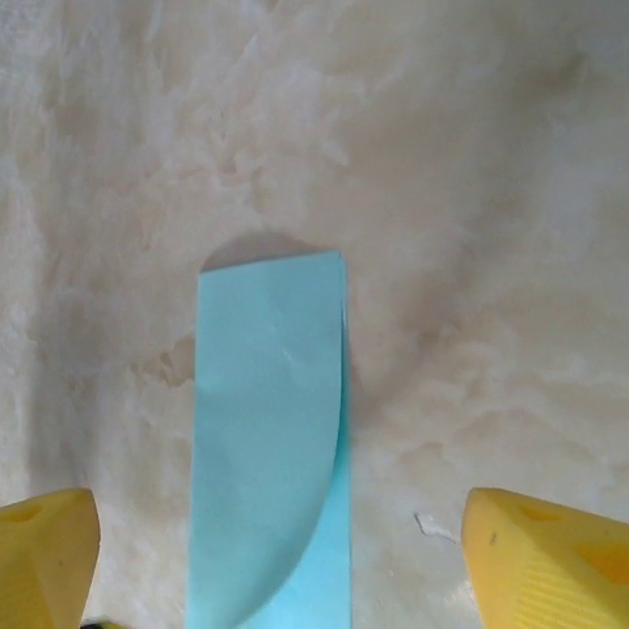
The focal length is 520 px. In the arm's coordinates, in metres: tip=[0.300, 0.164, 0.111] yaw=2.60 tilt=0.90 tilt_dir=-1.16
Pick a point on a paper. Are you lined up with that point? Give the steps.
Paper: at (270, 490)
Spot straight below the gripper: (509, 433)
Offset right in the image ≈ -0.110 m
Offset up in the image ≈ -0.042 m
Image right, in the arm's axes = (cos(yaw), sin(yaw)) = (cos(2.60), sin(2.60)) = (-0.857, 0.516)
Image up, in the arm's axes = (-sin(yaw), cos(yaw)) = (-0.516, -0.857)
Move = offset right · image right + offset up · image up = -0.110 · (-0.857, 0.516) + (-0.042) · (-0.516, -0.857) = (0.116, -0.021) m
New position = tip + move = (0.300, 0.164) + (0.116, -0.021) = (0.416, 0.143) m
Distance to move = √(0.116² + (-0.021)²) = 0.118 m
Lined up (within 0.02 m)? 0.118 ≥ 0.02, so no
